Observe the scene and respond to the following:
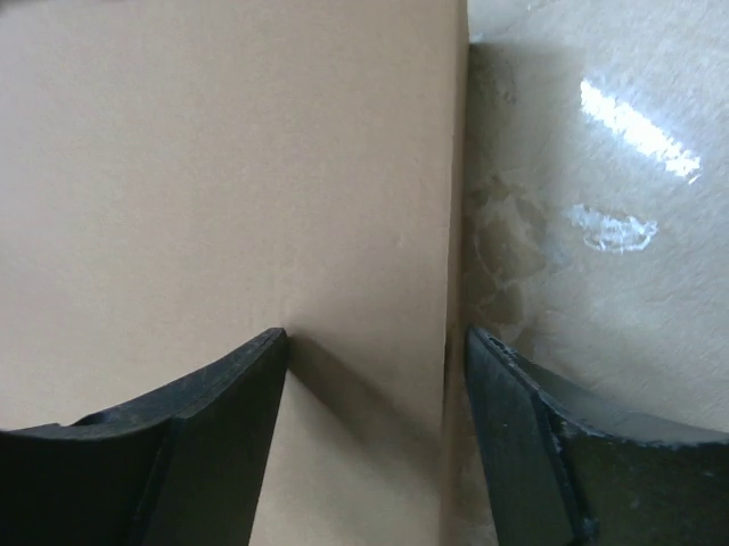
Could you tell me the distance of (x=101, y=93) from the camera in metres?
0.17

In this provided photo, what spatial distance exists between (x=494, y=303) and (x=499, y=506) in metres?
0.09

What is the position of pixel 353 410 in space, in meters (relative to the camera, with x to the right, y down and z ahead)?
(-0.006, 0.041, 0.142)

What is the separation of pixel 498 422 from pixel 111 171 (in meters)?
0.17

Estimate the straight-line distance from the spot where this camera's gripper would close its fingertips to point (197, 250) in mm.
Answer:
68

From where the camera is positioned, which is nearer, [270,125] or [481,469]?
[270,125]

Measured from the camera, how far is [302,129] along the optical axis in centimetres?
14.7

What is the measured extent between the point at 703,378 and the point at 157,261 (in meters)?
0.18

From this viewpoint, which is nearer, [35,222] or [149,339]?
[149,339]

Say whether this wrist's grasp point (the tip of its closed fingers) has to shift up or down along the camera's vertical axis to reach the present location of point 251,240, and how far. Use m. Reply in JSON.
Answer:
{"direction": "up", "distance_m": 0.031}

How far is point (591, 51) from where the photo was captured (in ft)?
0.51

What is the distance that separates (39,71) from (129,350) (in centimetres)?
12.6

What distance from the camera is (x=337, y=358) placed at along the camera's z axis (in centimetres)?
14.4

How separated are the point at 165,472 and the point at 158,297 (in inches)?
4.32

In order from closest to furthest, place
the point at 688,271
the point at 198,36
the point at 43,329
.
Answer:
the point at 688,271 < the point at 198,36 < the point at 43,329

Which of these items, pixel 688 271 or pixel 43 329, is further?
pixel 43 329

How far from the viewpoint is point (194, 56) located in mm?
161

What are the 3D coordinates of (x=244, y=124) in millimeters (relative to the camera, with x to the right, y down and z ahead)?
(-45, -54, 154)

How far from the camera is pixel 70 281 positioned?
18.0cm

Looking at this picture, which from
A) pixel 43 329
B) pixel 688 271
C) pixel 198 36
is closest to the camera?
pixel 688 271

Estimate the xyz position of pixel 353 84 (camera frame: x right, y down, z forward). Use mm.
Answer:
(-6, -62, 142)

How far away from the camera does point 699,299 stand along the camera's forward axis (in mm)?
133

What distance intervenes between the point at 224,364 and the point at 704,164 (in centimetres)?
14.8

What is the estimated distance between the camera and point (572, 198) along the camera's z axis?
0.16 metres

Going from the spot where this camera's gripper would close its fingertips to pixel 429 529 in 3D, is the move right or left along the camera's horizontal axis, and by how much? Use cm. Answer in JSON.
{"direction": "right", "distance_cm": 1.9}

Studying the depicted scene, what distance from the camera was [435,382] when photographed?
5.31 inches

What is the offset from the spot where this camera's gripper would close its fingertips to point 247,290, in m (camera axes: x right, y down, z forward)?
(-0.041, -0.014, 0.003)
